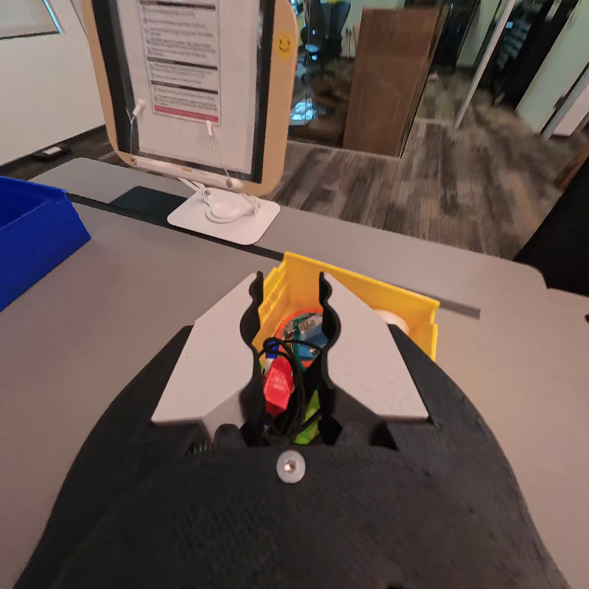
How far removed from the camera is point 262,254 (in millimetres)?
500

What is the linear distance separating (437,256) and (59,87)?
11.846 feet

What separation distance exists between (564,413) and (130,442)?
49.3 centimetres

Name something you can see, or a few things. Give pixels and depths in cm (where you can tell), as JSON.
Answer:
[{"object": "tan-framed sign holder", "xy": [191, 89], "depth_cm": 36.4}, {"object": "yellow bin", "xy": [376, 293], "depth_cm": 33.2}, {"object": "white roll", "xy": [390, 317]}, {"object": "thin black cord", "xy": [299, 391]}]

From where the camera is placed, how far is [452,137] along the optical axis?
109.80 inches

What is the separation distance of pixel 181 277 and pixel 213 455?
0.45 metres

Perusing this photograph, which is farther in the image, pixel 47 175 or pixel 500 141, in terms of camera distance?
pixel 500 141

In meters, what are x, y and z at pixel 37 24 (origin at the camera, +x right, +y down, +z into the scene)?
(-2.197, -2.310, 2.111)

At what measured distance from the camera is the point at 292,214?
1.917 feet

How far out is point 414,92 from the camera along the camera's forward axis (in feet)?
6.66

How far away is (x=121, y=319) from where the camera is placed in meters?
0.40

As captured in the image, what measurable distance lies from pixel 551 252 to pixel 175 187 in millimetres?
926

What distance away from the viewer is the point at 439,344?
384 mm

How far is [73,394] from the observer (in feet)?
1.07

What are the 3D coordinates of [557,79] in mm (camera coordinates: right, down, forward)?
(2956, -2418, 2780)

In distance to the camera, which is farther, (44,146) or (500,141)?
(500,141)

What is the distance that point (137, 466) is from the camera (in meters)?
0.05

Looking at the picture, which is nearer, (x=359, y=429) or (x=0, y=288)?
(x=359, y=429)
